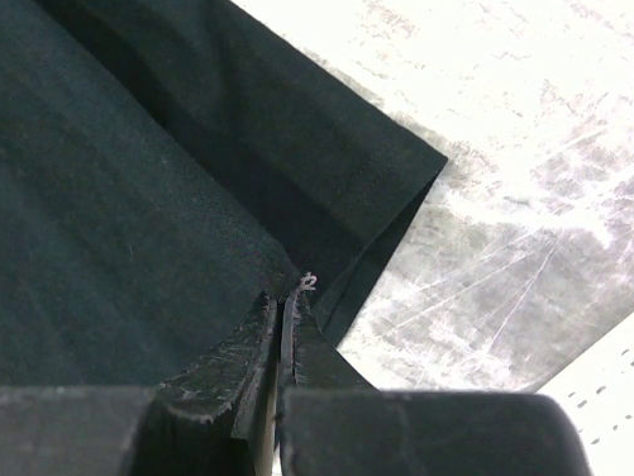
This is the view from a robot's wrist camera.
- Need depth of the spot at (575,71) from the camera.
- 18.7 centimeters
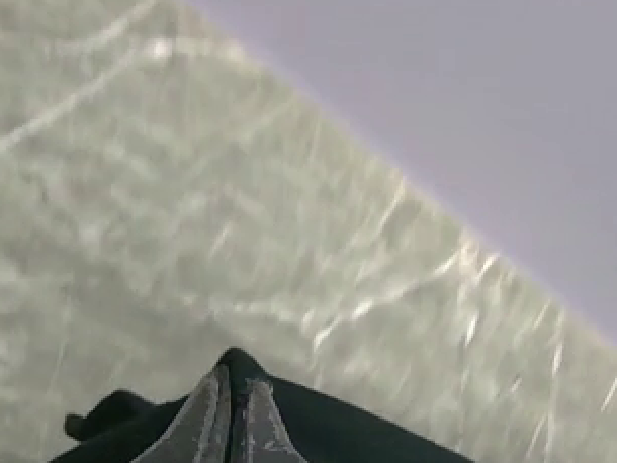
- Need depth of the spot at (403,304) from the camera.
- 58.5 centimeters
